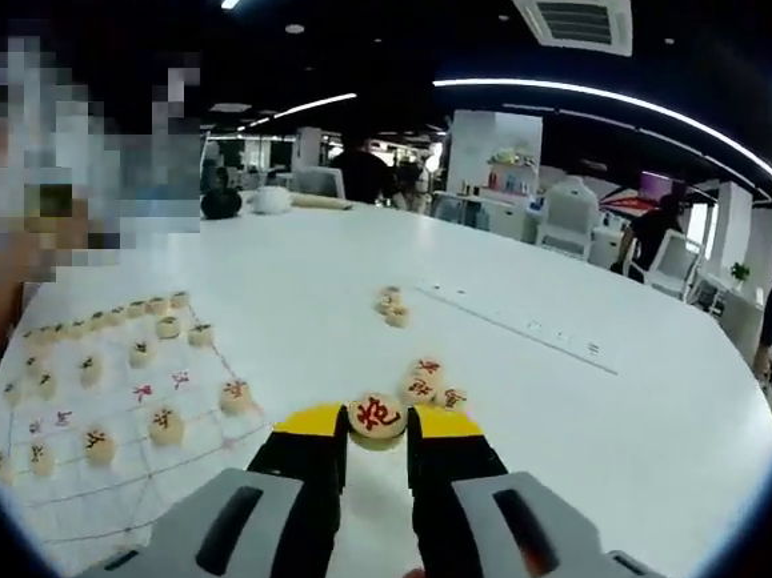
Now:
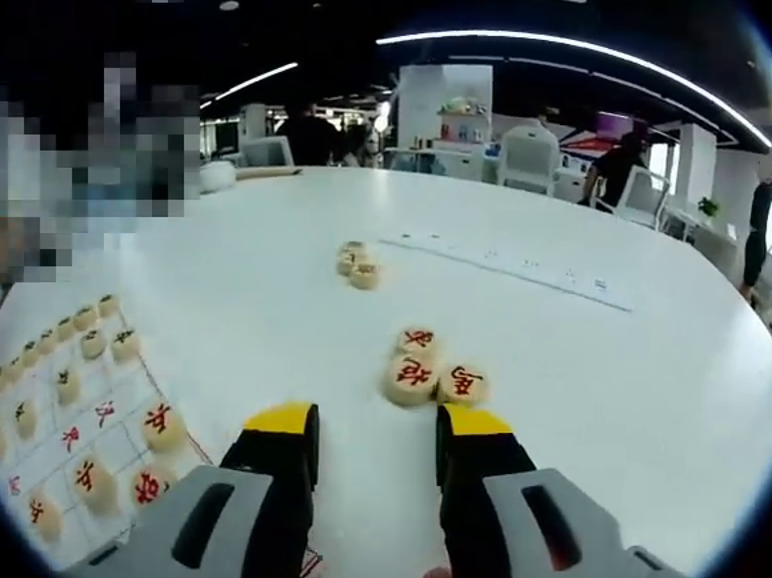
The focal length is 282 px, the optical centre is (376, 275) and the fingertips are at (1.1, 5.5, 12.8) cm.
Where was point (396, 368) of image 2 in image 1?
[408, 386]
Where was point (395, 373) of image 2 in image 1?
[406, 387]
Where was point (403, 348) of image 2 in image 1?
[415, 372]
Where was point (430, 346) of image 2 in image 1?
[435, 373]
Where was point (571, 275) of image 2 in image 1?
[567, 336]
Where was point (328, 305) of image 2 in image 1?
[365, 335]
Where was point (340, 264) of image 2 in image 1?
[378, 305]
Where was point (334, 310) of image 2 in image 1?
[369, 340]
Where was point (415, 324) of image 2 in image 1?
[429, 356]
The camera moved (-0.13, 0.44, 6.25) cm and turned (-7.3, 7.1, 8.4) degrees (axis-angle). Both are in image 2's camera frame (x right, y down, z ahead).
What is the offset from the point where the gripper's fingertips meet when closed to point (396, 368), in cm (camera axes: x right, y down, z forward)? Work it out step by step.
Same point in image 1: (408, 386)
Lens distortion: too large to triangulate
Depth: about 13.8 cm
Right of the camera: about 1.0 cm
Down from the camera: about 4.7 cm
Offset = (right, down, depth) - fingertips = (1.0, 4.7, 13.8) - (1.1, 5.5, 12.8) = (-0.1, -0.8, 1.0) cm
Would closing now pinch that exact spot? maybe
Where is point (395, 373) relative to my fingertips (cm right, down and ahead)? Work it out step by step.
Same point in image 1: (406, 387)
Lens distortion: too large to triangulate
Depth: about 13.5 cm
Right of the camera: about 1.0 cm
Down from the camera: about 4.9 cm
Offset = (right, down, depth) - fingertips = (1.0, 4.9, 13.5) - (1.1, 5.5, 12.8) = (-0.1, -0.6, 0.7) cm
Would closing now pinch that exact spot? maybe
